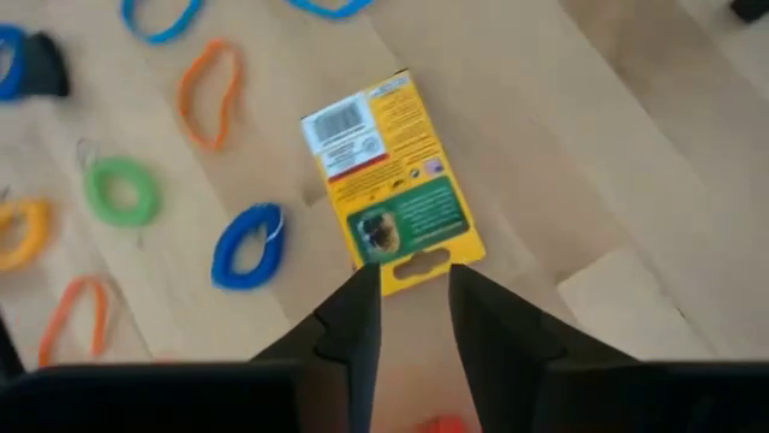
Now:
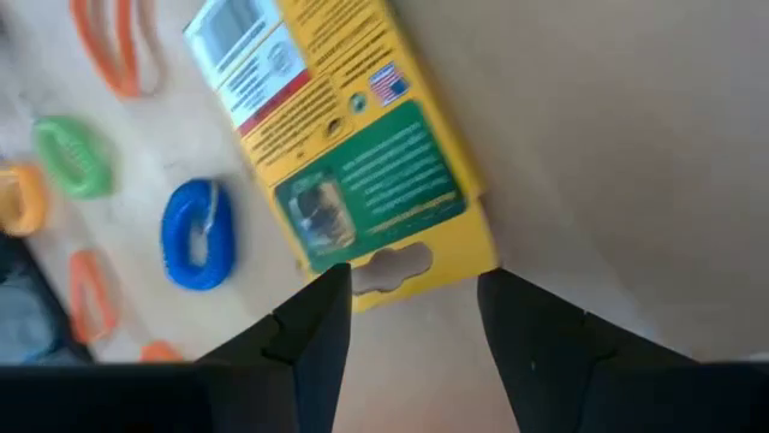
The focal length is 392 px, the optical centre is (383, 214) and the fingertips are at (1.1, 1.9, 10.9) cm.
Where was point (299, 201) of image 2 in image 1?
[365, 224]
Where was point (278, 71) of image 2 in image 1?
[367, 151]
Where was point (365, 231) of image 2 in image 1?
[407, 242]
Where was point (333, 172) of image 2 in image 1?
[392, 208]
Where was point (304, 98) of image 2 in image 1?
[381, 167]
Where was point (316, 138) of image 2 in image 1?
[385, 189]
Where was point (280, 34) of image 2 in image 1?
[373, 134]
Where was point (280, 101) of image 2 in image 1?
[364, 167]
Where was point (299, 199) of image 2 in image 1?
[365, 222]
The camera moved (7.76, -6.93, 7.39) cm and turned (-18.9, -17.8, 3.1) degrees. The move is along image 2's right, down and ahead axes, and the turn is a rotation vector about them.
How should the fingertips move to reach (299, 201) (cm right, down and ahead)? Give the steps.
In image 1: (365, 224)
Lens distortion: small
Without the rotation = (365, 224) rotated by (18.9, 17.8, -3.1) degrees = (489, 85)
Parallax in x = 489 - 299 = 190 px
Pixels from centre = 489 - 383 = 106 px
Depth = (focal length · move right - pixels from centre · move ahead) / parallax = (392 · 7.76 - 106 · 7.39) / 190 = (3041.92 - 783.34) / 190 = 2258.58 / 190 = 11.9 cm
Right of the camera = (x - centre x) · depth / focal length = (299 - 383) · 11.9 / 392 = -2.6 cm
Down from the camera = (y - centre y) · depth / focal length = (201 - 214) · 11.9 / 392 = -0.4 cm
Offset = (right, down, depth) - fingertips = (-2.6, -0.4, 11.9) - (1.1, 1.9, 10.9) = (-3.7, -2.3, 1.0) cm
Would closing now pinch that exact spot? no
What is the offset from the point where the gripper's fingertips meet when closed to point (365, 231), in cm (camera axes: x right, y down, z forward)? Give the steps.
In image 1: (407, 242)
Lens distortion: small
Without the rotation = (407, 242) rotated by (18.9, 17.8, -3.1) degrees = (538, 101)
Parallax in x = 538 - 365 = 173 px
Pixels from centre = 538 - 383 = 155 px
Depth = (focal length · move right - pixels from centre · move ahead) / parallax = (392 · 7.76 - 155 · 7.39) / 173 = (3041.92 - 1145.45) / 173 = 1896.47 / 173 = 11.0 cm
Right of the camera = (x - centre x) · depth / focal length = (365 - 383) · 11.0 / 392 = -0.5 cm
Down from the camera = (y - centre y) · depth / focal length = (231 - 214) · 11.0 / 392 = 0.5 cm
Offset = (right, down, depth) - fingertips = (-0.5, 0.5, 11.0) - (1.1, 1.9, 10.9) = (-1.6, -1.4, 0.1) cm
Would closing now pinch that exact spot? maybe
